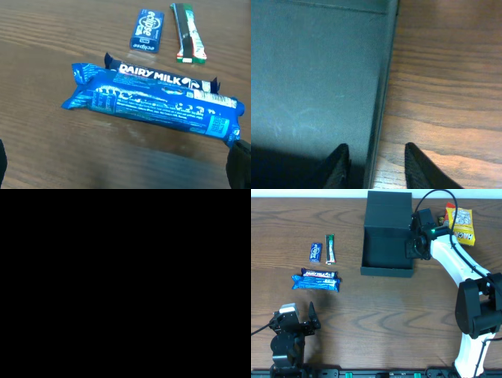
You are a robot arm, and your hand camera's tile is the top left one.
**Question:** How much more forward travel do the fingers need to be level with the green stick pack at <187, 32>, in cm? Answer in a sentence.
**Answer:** Ignoring sideways offset, the green stick pack at <187, 32> is ahead of the fingertips along the gripper's pointing direction by 26.3 centimeters.

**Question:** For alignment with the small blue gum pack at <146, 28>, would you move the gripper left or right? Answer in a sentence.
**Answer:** Relative to the end effector, the small blue gum pack at <146, 28> falls on the right.

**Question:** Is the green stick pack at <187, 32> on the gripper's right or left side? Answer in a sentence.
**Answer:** Aligning the TCP with the green stick pack at <187, 32> requires a shift to the right.

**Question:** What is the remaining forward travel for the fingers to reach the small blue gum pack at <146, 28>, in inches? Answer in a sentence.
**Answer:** Moving straight along its axis, the tool tip reaches the level of the small blue gum pack at <146, 28> after 10.3 inches.

